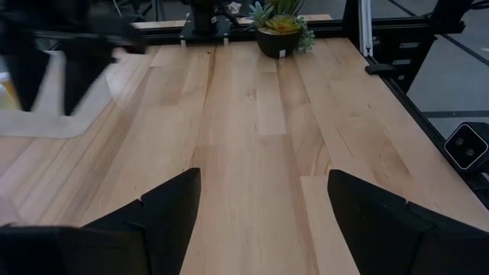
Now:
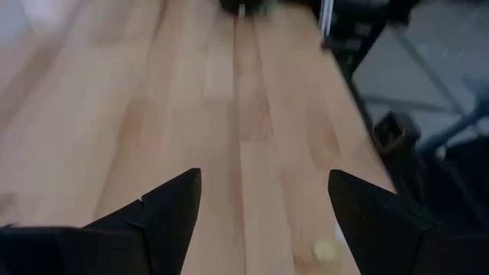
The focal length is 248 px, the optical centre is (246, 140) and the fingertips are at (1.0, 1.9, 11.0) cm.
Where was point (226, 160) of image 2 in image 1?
[287, 196]
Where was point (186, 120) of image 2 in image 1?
[245, 160]
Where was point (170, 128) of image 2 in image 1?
[230, 170]
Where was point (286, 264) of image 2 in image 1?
out of view
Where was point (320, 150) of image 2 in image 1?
[386, 175]
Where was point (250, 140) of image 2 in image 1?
[310, 173]
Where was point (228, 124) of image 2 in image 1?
[285, 160]
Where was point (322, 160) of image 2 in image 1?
[390, 185]
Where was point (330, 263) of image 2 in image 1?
out of view
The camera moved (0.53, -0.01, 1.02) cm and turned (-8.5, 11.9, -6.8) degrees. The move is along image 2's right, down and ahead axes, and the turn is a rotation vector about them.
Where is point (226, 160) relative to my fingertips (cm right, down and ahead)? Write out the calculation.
Match in image 1: (287, 196)
Lens distortion: small
With the camera's turn undone = (287, 196) rotated by (8.5, -11.9, 6.8) degrees = (230, 159)
Parallax in x = 230 − 226 = 4 px, too small to triangulate
Depth by eye ≈ 29.9 cm
Right of the camera = (x − centre x) × depth / focal length = (226 − 246) × 29.9 / 248 = -2.4 cm
Down from the camera = (y − centre y) × depth / focal length = (160 − 140) × 29.9 / 248 = 2.4 cm
From the fingertips = (right, down, depth) − fingertips = (-2.4, 2.4, 29.9) − (1.0, 1.9, 11.0) = (-3.4, 0.5, 18.9) cm
Between the fingers? no
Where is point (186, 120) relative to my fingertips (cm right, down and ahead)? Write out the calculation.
Match in image 1: (245, 160)
Lens distortion: small
With the camera's turn undone = (245, 160) rotated by (8.5, -11.9, 6.8) degrees = (193, 120)
Parallax in x = 193 − 186 = 7 px, too small to triangulate
Depth by eye ≈ 32.3 cm
Right of the camera = (x − centre x) × depth / focal length = (186 − 246) × 32.3 / 248 = -7.8 cm
Down from the camera = (y − centre y) × depth / focal length = (120 − 140) × 32.3 / 248 = -2.6 cm
From the fingertips = (right, down, depth) − fingertips = (-7.8, -2.6, 32.3) − (1.0, 1.9, 11.0) = (-8.8, -4.5, 21.3) cm
Between the fingers? no
